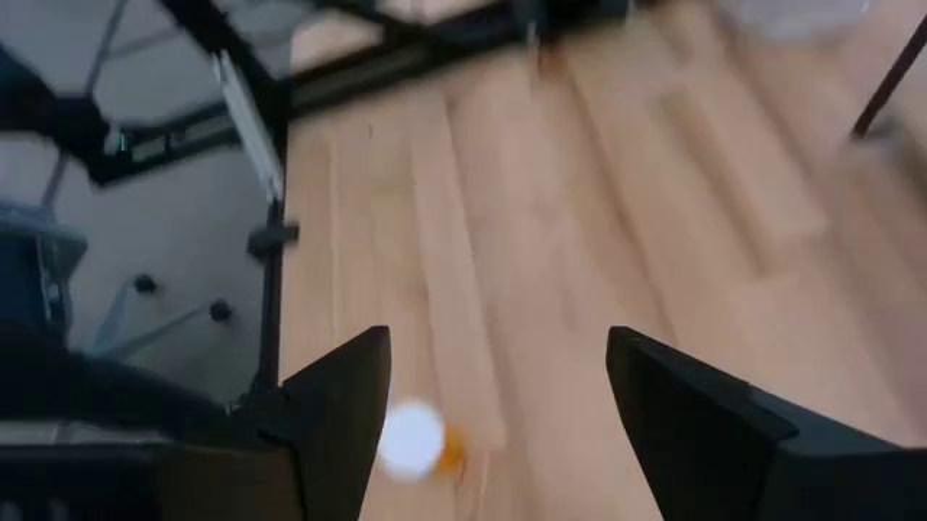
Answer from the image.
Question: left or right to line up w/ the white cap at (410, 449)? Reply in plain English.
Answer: Easy: left.

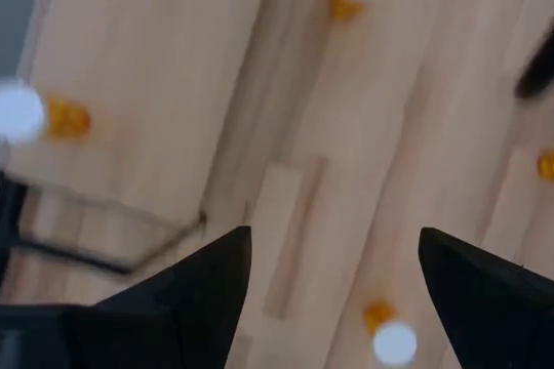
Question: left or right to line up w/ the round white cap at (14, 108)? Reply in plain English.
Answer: Easy: left.

